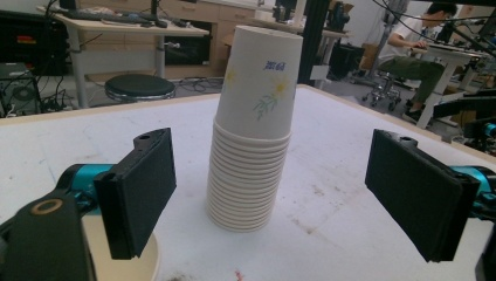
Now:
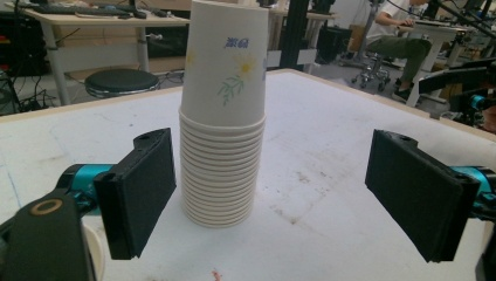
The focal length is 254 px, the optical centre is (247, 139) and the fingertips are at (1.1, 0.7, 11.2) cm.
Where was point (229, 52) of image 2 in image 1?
[267, 73]
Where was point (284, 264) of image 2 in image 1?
[301, 270]
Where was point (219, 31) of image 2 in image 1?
[260, 54]
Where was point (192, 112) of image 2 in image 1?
[227, 124]
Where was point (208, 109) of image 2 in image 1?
[243, 122]
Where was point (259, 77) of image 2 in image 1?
[290, 97]
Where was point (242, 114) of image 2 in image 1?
[273, 128]
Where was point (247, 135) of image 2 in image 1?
[275, 147]
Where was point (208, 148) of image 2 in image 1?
[239, 157]
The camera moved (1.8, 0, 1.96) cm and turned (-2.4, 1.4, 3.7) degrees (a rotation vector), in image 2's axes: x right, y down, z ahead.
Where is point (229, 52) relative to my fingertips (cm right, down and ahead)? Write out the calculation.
In image 1: (267, 73)
Lens distortion: small
Corrected for the turn = (267, 73) rotated by (2.4, -1.4, -3.7) degrees = (256, 61)
Parallax in x = 256 - 229 = 27 px
Pixels from centre = 256 - 247 = 9 px
Depth = (focal length * move right - pixels from centre * move ahead) / parallax = (254 * 1.8 - 9 * 1.96) / 27 = (457.2 - 17.64) / 27 = 439.56 / 27 = 16.3 cm
Right of the camera = (x - centre x) * depth / focal length = (229 - 247) * 16.3 / 254 = -1.2 cm
Down from the camera = (y - centre y) * depth / focal length = (52 - 139) * 16.3 / 254 = -5.6 cm
From the fingertips = (right, down, depth) - fingertips = (-1.2, -5.6, 16.3) - (1.1, 0.7, 11.2) = (-2.3, -6.3, 5.1) cm
Between the fingers? no
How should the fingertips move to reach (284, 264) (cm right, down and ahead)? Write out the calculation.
In image 1: (301, 270)
Lens distortion: small
Corrected for the turn = (301, 270) rotated by (2.4, -1.4, -3.7) degrees = (301, 253)
Parallax in x = 301 - 284 = 17 px
Pixels from centre = 301 - 247 = 54 px
Depth = (focal length * move right - pixels from centre * move ahead) / parallax = (254 * 1.8 - 54 * 1.96) / 17 = (457.2 - 105.84) / 17 = 351.36 / 17 = 20.7 cm
Right of the camera = (x - centre x) * depth / focal length = (284 - 247) * 20.7 / 254 = 3.0 cm
Down from the camera = (y - centre y) * depth / focal length = (264 - 139) * 20.7 / 254 = 10.2 cm
From the fingertips = (right, down, depth) - fingertips = (3.0, 10.2, 20.7) - (1.1, 0.7, 11.2) = (1.9, 9.5, 9.5) cm
Between the fingers? no
